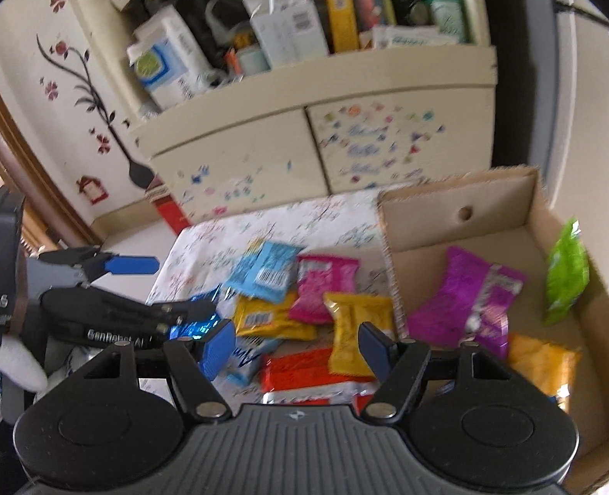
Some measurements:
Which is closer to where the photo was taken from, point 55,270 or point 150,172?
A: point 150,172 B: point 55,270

B

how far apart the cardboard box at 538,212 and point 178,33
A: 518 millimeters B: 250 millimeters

A

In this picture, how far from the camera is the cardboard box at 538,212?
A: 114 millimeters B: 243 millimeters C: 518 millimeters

B

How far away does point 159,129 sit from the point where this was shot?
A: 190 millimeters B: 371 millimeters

B

